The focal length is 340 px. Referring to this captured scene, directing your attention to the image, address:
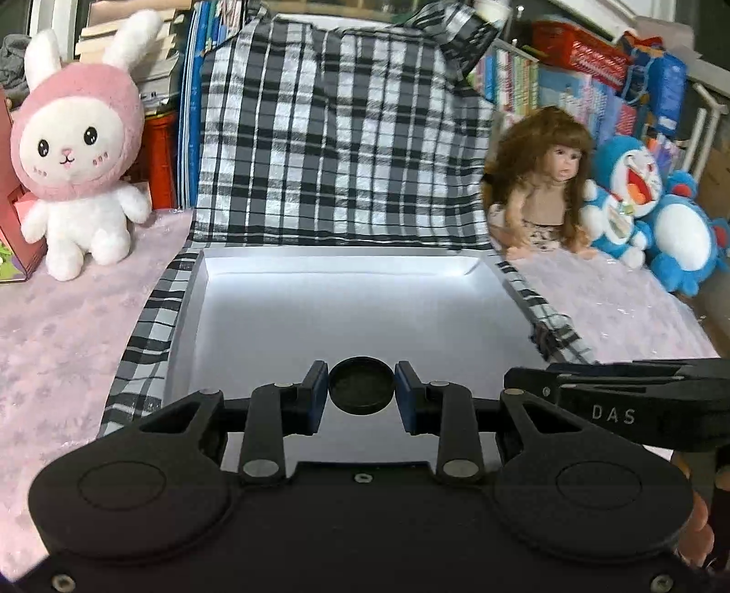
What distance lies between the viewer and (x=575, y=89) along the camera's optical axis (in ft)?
1.522

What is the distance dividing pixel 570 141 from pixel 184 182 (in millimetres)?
549

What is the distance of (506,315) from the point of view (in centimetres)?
32.2

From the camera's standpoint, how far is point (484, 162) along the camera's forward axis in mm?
458

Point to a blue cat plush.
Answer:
[618,163]

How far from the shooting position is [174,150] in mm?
380

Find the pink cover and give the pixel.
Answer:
[69,329]

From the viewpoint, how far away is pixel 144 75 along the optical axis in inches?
11.34

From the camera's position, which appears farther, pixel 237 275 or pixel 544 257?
pixel 544 257

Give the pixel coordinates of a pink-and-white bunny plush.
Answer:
(78,151)

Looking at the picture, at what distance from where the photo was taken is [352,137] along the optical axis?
40.8 cm

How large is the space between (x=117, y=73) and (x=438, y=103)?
400 millimetres

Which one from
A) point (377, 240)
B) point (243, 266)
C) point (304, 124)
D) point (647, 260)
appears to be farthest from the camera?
point (647, 260)

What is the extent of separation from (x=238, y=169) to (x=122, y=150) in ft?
0.474

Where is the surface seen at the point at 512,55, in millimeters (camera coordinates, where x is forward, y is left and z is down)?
(456, -263, -408)

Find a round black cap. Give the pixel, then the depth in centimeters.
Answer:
(362, 386), 13.7 centimeters

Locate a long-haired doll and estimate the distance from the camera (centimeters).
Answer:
[543,183], 44.6 centimeters

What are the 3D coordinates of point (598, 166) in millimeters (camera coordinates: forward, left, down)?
(486, -432, -221)

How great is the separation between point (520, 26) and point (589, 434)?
0.848 m

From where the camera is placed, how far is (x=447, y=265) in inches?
14.46

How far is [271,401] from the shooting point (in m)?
0.087

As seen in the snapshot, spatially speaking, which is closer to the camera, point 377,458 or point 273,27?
point 377,458

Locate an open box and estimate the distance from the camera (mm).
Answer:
(320, 301), 307 mm
